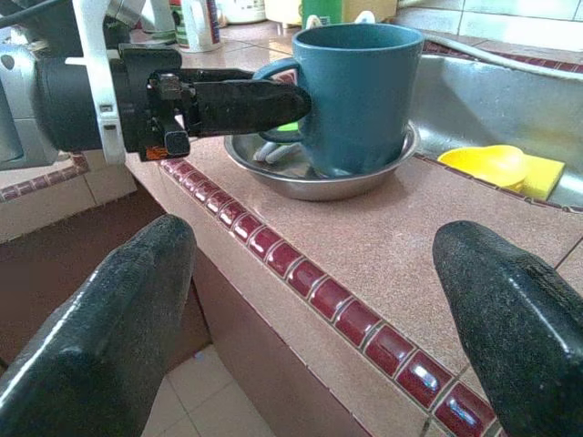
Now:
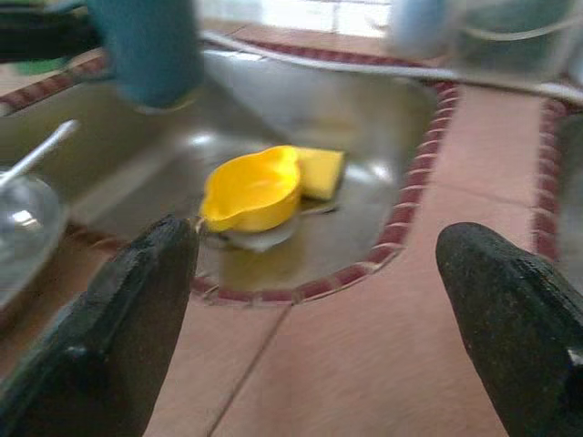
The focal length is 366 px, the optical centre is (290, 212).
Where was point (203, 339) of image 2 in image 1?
[527, 218]
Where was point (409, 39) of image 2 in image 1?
out of view
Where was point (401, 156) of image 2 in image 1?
out of view
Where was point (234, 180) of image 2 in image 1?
[457, 165]
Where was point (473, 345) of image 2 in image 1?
on the gripper
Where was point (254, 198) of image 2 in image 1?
hidden
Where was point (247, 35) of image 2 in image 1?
[491, 48]
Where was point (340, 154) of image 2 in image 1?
[559, 163]
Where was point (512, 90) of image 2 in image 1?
out of view
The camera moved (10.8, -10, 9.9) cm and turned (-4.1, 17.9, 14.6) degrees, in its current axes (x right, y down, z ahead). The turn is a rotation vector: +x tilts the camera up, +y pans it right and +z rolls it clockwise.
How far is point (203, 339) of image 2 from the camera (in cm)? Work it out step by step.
Match in image 1: (527, 218)
Lens distortion: small
With the camera's turn undone = (527, 218) rotated by (4.1, -17.9, -14.6) degrees = (382, 154)
Parallax in y = 154 - 339 = -185 px
Pixels from centre = 154 - 212 = -58 px
Depth = (focal length * move down - pixels from centre * move ahead) / parallax = (366 * (-10) - (-58) * 9.9) / (-185) = (-3660 - (-574.2)) / (-185) = -3085.8 / (-185) = 16.7 cm
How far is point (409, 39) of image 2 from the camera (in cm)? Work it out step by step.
Match in image 1: out of view, so can't triangulate
Depth by eye ≈ 39.1 cm
